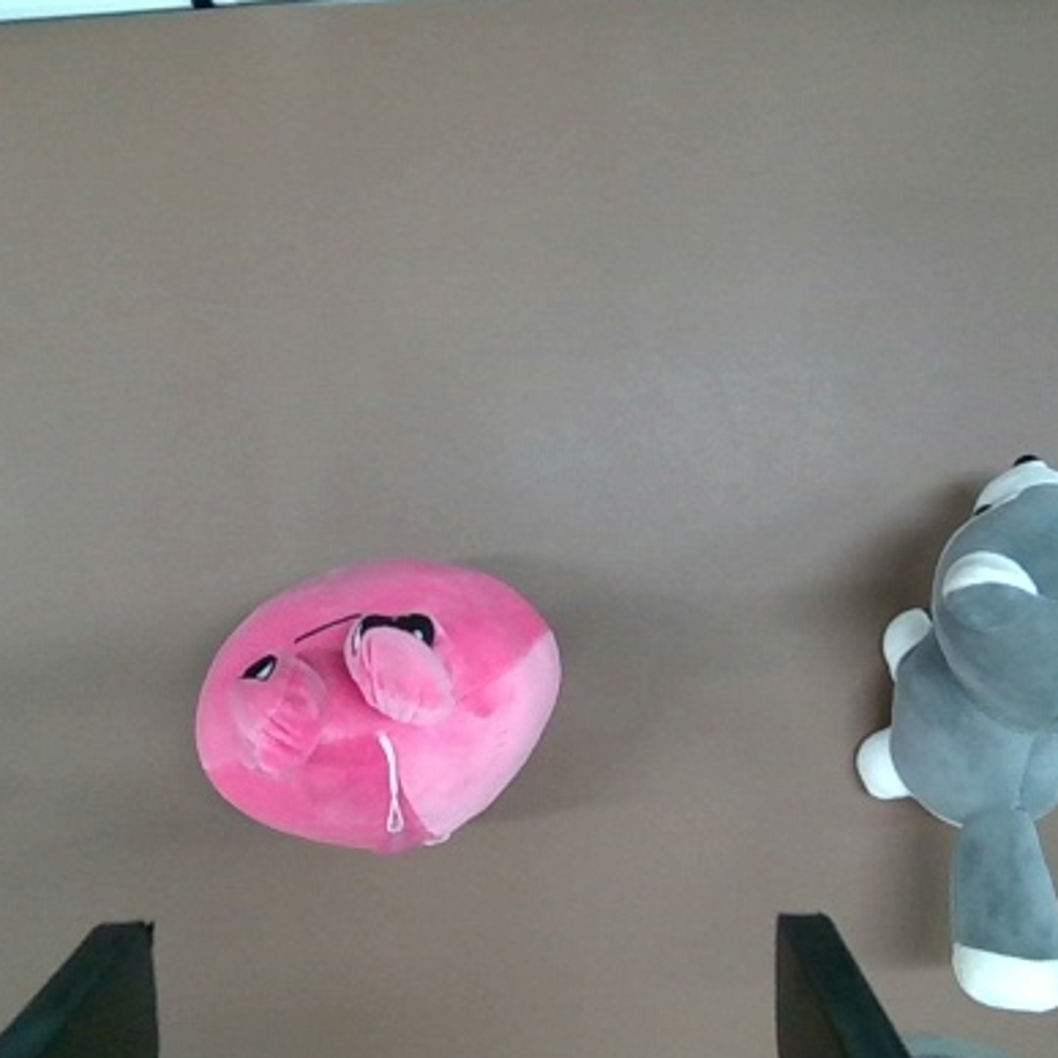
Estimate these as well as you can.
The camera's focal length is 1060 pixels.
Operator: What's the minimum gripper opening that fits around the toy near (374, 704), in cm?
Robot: 16.4cm
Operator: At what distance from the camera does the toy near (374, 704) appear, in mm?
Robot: 460mm
